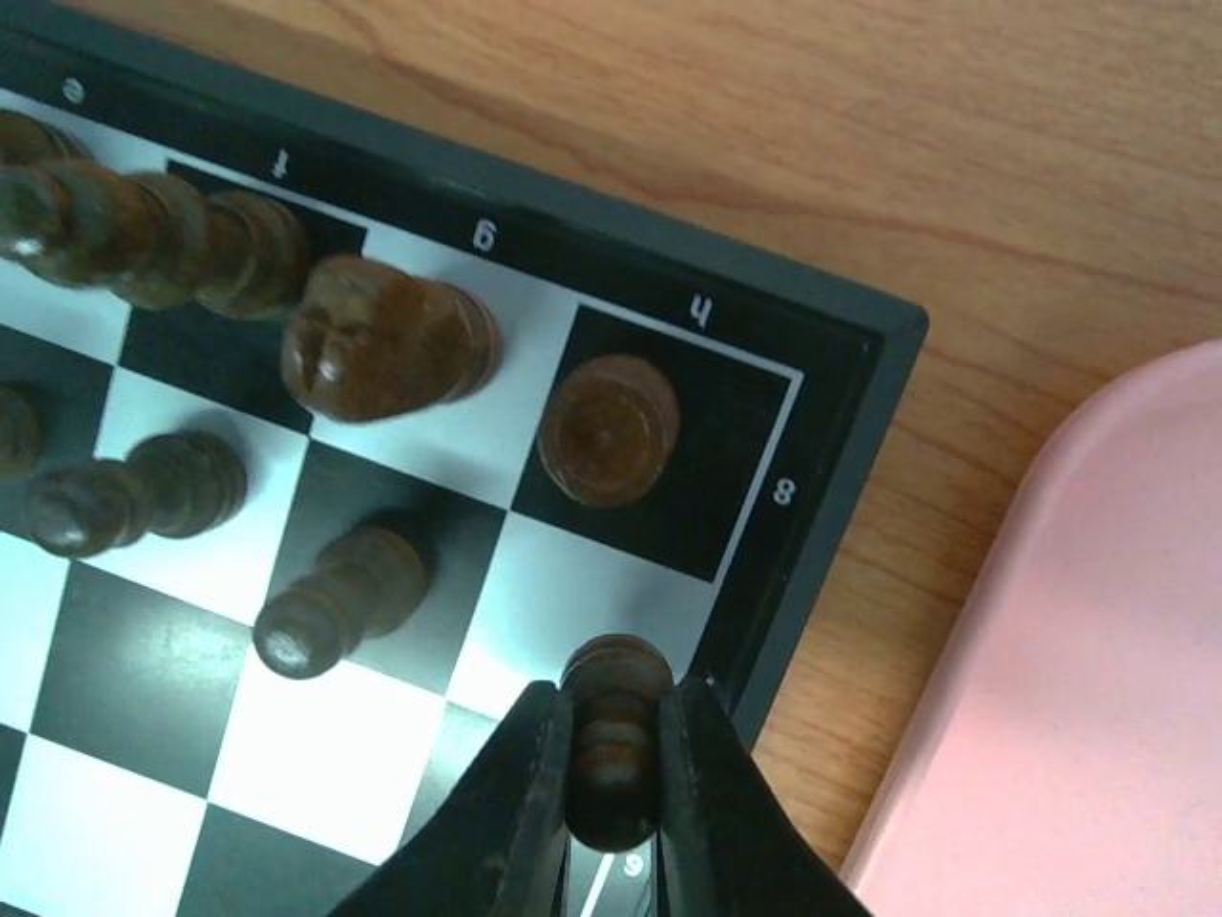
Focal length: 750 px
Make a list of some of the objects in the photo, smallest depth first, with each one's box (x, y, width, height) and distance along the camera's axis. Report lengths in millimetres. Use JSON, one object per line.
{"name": "black and white chessboard", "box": [0, 6, 924, 911], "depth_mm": 120}
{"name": "pink plastic tray", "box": [844, 342, 378, 575], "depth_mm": 122}

